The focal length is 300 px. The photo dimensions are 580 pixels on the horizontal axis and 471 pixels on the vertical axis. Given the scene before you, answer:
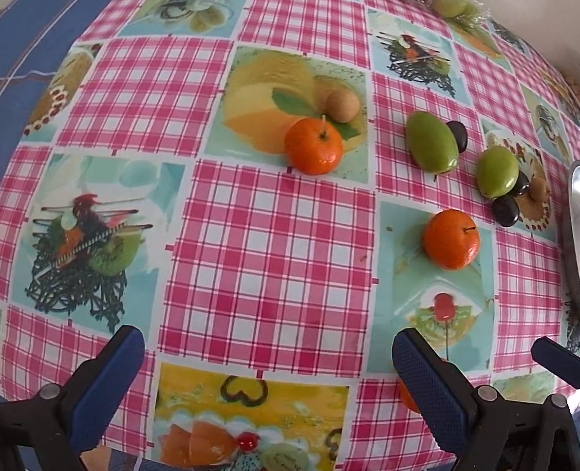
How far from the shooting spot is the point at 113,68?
7.56 inches

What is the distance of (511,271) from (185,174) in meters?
0.27

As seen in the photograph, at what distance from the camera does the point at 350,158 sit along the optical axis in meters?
0.20

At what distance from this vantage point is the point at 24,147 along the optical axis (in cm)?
16.2

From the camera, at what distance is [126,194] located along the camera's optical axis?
16.8cm

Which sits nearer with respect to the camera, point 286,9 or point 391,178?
point 391,178

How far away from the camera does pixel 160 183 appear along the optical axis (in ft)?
0.57

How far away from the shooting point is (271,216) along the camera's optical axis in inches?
7.12

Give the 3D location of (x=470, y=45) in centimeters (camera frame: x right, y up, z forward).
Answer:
(24.5, 25.1, 28.5)

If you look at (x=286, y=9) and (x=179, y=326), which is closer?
(x=179, y=326)

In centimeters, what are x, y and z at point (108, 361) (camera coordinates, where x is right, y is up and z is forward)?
(-5.6, -3.9, 7.5)

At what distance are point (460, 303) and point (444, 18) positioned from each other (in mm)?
374

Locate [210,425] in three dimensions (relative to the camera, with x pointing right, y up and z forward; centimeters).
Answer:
(-4.3, -10.8, 14.1)

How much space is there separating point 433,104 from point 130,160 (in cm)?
25.5

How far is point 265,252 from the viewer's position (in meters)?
0.17

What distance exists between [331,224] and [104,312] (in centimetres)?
15.0

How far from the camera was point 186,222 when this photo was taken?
17.1cm

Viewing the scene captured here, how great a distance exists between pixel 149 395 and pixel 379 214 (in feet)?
0.60

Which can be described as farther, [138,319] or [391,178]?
[391,178]

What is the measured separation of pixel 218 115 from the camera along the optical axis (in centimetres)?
19.4

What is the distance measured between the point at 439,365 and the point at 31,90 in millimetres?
350
